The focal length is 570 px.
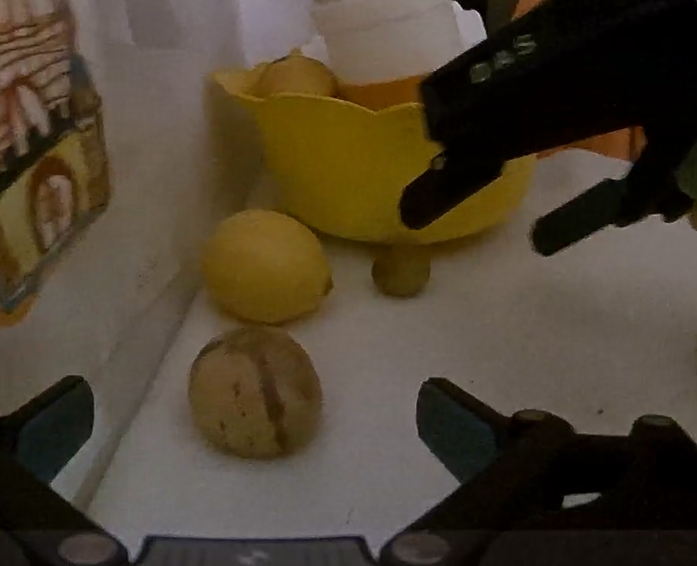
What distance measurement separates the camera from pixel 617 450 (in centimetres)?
8.4

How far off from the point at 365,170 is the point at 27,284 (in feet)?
0.592

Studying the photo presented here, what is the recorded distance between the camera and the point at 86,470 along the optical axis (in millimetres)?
179

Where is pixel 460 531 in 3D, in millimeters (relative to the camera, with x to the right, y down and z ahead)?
(15, 31, 66)

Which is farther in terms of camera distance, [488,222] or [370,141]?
[488,222]

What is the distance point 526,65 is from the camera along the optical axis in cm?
13.5

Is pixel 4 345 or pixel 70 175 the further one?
pixel 70 175

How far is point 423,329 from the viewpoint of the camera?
27.0 cm

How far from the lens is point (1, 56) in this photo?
4.95 inches

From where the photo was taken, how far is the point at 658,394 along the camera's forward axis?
217 mm

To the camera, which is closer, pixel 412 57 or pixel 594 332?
pixel 594 332

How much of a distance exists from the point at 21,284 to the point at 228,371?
0.257 ft

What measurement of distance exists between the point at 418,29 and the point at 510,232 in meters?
0.138

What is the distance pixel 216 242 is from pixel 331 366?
0.078m

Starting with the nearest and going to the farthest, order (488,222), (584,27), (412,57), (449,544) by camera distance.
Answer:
(449,544) < (584,27) < (412,57) < (488,222)

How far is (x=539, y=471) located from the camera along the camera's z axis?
0.269 feet

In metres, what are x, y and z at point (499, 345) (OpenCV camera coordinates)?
(0.071, 0.029, 0.256)

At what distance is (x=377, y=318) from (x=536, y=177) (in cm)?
21.9

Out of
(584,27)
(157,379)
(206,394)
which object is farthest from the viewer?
(157,379)

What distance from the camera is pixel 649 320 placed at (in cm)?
26.1

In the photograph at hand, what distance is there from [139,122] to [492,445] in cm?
19.3

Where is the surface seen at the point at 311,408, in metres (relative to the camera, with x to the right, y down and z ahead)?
(-0.013, 0.045, 0.201)

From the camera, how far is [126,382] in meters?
0.213
